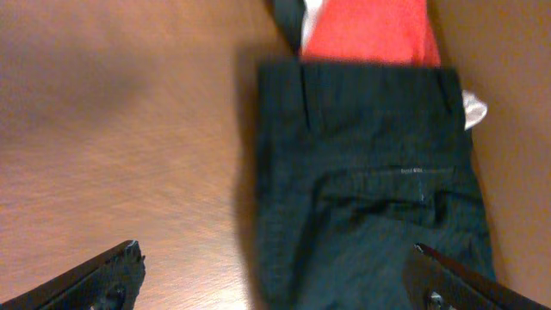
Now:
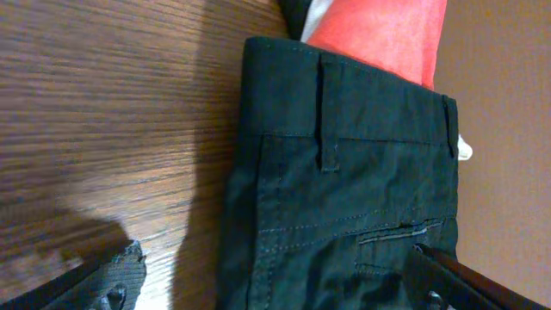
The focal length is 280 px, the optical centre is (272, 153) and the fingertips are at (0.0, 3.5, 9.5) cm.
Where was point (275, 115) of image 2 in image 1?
[275, 103]
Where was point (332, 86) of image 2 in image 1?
[311, 81]
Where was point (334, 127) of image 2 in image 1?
[317, 103]
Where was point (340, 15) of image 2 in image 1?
[322, 34]
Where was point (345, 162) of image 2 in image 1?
[329, 123]
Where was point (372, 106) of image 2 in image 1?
[349, 86]
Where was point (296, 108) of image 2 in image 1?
[289, 96]
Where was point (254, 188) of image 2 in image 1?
[268, 143]
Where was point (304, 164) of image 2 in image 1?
[297, 127]
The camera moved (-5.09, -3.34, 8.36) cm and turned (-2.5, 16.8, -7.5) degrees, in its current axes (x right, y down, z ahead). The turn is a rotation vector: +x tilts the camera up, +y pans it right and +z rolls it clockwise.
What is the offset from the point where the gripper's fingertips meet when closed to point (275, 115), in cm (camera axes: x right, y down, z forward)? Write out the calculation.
In image 1: (275, 103)
Lens distortion: small
Corrected for the turn = (275, 103) rotated by (2.5, -16.8, 7.5) degrees = (198, 83)
Shift in x = 198 − 275 = -77 px
Pixels from centre = 198 − 272 = -74 px
Depth = (focal length × move right − pixels from centre × move ahead) / shift = (280 × (-5.09) − (-74) × 8.36) / (-77) = (-1425.2 − (-618.64)) / (-77) = -806.56 / (-77) = 10.5 cm
Right of the camera = (x − centre x) × depth / focal length = (275 − 272) × 10.5 / 280 = 0.1 cm
Down from the camera = (y − centre y) × depth / focal length = (115 − 153) × 10.5 / 280 = -1.4 cm
Offset = (right, down, depth) − fingertips = (0.1, -1.4, 10.5) − (0.0, 3.5, 9.5) = (0.1, -4.9, 1.0) cm
Between the fingers? no
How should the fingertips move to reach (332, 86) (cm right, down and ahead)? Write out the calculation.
In image 1: (311, 81)
Lens distortion: small
Corrected for the turn = (311, 81) rotated by (2.5, -16.8, 7.5) degrees = (239, 68)
Shift in x = 239 − 332 = -93 px
Pixels from centre = 239 − 272 = -33 px
Depth = (focal length × move right − pixels from centre × move ahead) / shift = (280 × (-5.09) − (-33) × 8.36) / (-93) = (-1425.2 − (-275.88)) / (-93) = -1149.32 / (-93) = 12.4 cm
Right of the camera = (x − centre x) × depth / focal length = (332 − 272) × 12.4 / 280 = 2.7 cm
Down from the camera = (y − centre y) × depth / focal length = (86 − 153) × 12.4 / 280 = -3.0 cm
Offset = (right, down, depth) − fingertips = (2.7, -3.0, 12.4) − (0.0, 3.5, 9.5) = (2.7, -6.5, 2.9) cm
Between the fingers? no
